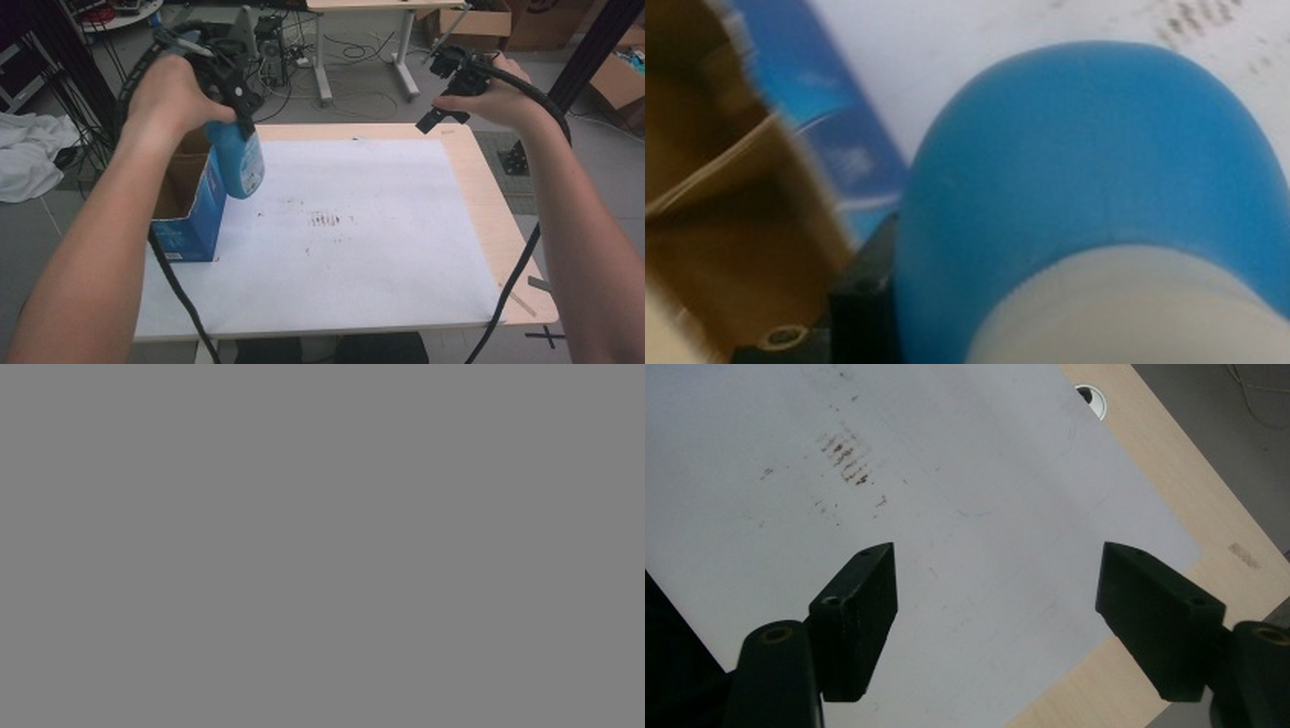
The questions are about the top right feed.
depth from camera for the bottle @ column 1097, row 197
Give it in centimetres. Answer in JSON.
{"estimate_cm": 7.7}
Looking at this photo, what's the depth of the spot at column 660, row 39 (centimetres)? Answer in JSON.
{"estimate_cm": 34.4}
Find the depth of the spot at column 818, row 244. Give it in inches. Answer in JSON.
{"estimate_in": 16.0}
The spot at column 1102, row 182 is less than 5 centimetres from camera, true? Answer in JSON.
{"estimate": false}
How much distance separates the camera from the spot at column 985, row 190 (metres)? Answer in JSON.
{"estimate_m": 0.084}
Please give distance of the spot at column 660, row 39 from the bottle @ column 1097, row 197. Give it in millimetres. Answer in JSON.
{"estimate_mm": 348}
